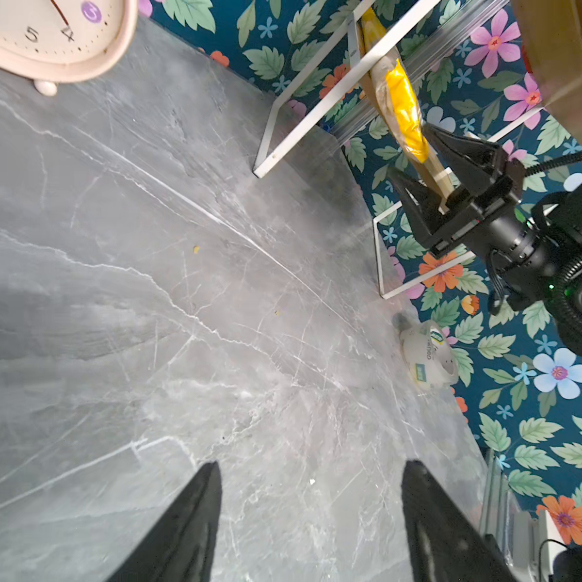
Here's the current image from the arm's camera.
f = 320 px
Looking at this frame, should the TCP go left to align with the white tape roll?
Answer:
no
How far must the end effector travel sideways and vertically to aim directly at the outer yellow packet? Measure in cm. Leave out the unit. Positive means right and down.
Answer:
7.6, -10.3
fingertips to the outer yellow packet, forward component along the gripper's pointing direction only? Measure in cm. Leave out the unit.
Answer:
26.6
Is the gripper going to be short of the white tape roll even after moving 20 centimetres in the direction it points?
Answer:
yes
